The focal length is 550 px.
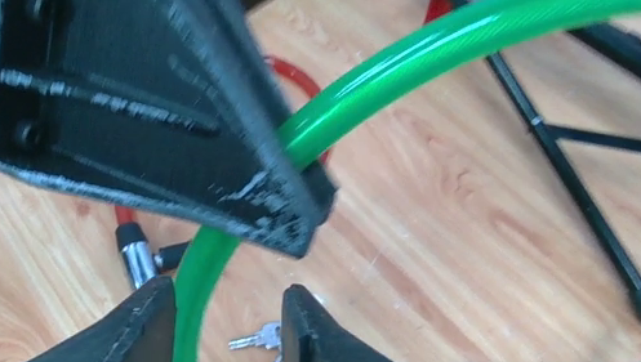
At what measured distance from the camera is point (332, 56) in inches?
20.50

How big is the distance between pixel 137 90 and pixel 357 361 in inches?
3.03

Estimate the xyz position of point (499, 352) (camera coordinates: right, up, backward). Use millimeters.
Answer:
(118, -115, -378)

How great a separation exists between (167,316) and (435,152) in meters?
0.359

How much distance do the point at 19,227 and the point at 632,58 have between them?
0.468m

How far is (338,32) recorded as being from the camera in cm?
53.8

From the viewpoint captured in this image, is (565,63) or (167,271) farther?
(565,63)

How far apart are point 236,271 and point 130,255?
77mm

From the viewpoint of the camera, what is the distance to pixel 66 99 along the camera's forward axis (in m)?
0.123

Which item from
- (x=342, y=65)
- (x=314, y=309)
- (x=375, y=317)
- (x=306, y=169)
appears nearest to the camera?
(x=314, y=309)

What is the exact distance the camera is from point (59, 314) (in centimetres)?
36.9

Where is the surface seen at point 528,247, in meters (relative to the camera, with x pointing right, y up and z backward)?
(0.150, -0.050, -0.423)

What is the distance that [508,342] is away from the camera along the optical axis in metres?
0.383

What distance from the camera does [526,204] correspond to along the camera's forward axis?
444mm

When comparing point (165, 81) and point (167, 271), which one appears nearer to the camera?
point (165, 81)

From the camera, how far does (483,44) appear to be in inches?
4.95

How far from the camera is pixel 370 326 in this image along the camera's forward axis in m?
0.382

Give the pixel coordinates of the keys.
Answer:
(261, 336)
